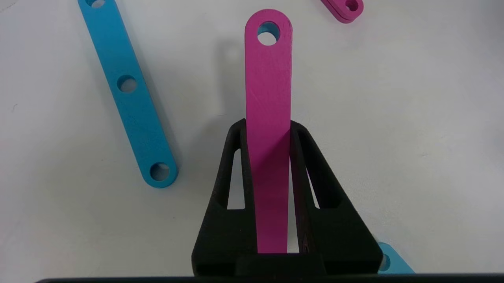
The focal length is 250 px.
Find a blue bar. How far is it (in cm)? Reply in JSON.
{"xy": [130, 90], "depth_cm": 14.3}
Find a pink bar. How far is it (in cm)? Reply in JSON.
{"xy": [268, 98], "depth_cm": 10.9}
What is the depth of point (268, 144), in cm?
11.5
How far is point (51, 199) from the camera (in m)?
0.13
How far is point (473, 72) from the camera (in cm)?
18.1
